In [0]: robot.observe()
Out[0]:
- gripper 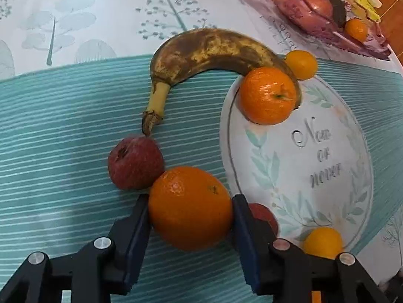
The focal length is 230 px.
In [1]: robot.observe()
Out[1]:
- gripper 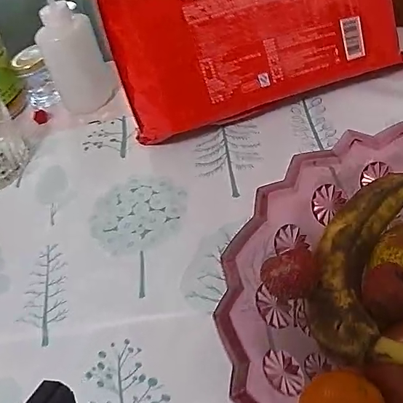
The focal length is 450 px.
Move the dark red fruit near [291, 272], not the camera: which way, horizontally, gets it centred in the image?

left

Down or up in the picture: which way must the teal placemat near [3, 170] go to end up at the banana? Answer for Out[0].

up

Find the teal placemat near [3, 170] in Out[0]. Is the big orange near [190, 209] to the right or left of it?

right

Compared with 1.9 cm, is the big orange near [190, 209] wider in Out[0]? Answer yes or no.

yes

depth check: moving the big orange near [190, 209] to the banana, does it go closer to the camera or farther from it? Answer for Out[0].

farther

